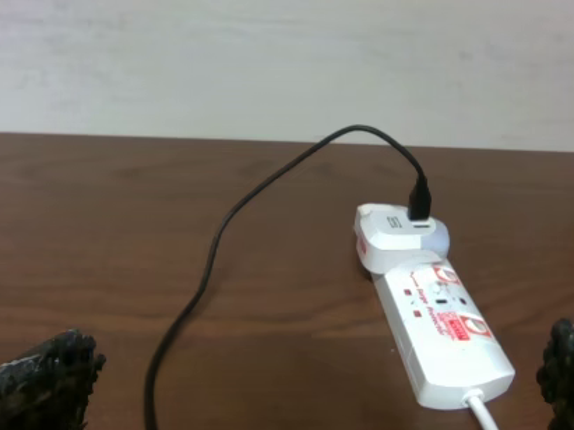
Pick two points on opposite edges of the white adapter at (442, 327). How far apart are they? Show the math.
Physical size ~ 15.1 cm
Endpoints: (393, 206), (470, 396)
Apparent size = sqrt((470 - 393)**2 + (396 - 206)**2) = 205 px
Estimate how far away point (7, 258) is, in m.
0.37
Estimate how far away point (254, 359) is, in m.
0.30
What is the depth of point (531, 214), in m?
0.51
